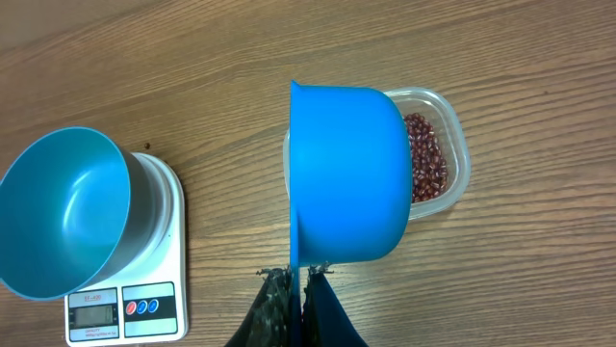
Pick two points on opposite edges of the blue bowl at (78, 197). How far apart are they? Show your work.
Actual size ≈ 16.3 cm
Edges: (77, 127), (77, 289)
Apparent size = 289 − 127 = 162 px
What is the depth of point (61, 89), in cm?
48.2
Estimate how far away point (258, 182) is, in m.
0.371
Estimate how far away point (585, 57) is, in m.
0.327
